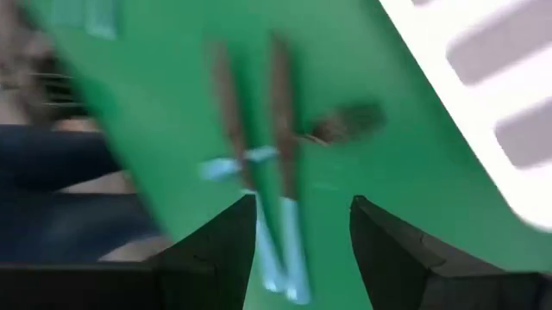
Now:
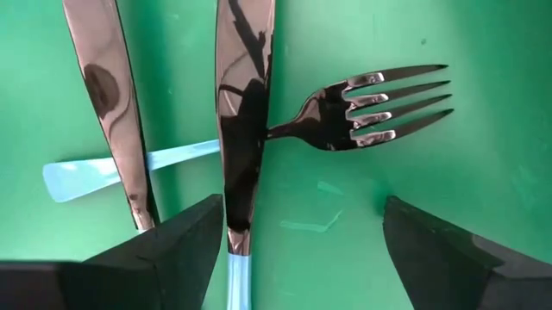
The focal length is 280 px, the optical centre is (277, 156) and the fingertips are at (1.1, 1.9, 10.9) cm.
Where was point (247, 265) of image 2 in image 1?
[294, 205]
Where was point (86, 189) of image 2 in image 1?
[217, 171]
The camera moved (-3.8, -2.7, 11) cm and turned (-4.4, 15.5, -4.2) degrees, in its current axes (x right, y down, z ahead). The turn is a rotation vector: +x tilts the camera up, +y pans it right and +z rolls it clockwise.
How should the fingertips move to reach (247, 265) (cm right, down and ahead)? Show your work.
Match in image 1: (294, 205)
Lens distortion: small
Corrected for the turn = (294, 205) rotated by (4.4, -15.5, 4.2) degrees = (215, 182)
Parallax in y = 182 - 265 = -83 px
Pixels from centre = 182 - 156 = 26 px
Depth = (focal length * move down - pixels from centre * move ahead) / parallax = (280 * (-2.7) - 26 * 11) / (-83) = (-756 - 286) / (-83) = -1042 / (-83) = 12.6 cm
Right of the camera = (x - centre x) * depth / focal length = (247 - 277) * 12.6 / 280 = -1.4 cm
Down from the camera = (y - centre y) * depth / focal length = (265 - 156) * 12.6 / 280 = 4.9 cm
Offset = (right, down, depth) - fingertips = (-1.4, 4.9, 12.6) - (1.1, 1.9, 10.9) = (-2.5, 3.0, 1.7) cm
Between the fingers? no
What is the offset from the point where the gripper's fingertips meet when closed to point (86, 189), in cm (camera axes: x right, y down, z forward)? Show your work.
Match in image 1: (217, 171)
Lens distortion: small
Corrected for the turn = (217, 171) rotated by (4.4, -15.5, 4.2) degrees = (131, 142)
Parallax in y = 142 - 189 = -47 px
Pixels from centre = 142 - 156 = -14 px
Depth = (focal length * move down - pixels from centre * move ahead) / parallax = (280 * (-2.7) - (-14) * 11) / (-47) = (-756 - (-154)) / (-47) = -602 / (-47) = 12.8 cm
Right of the camera ≈ -8.9 cm
Down from the camera ≈ 1.5 cm
Offset = (right, down, depth) - fingertips = (-8.9, 1.5, 12.8) - (1.1, 1.9, 10.9) = (-10.0, -0.4, 1.9) cm
Between the fingers? no
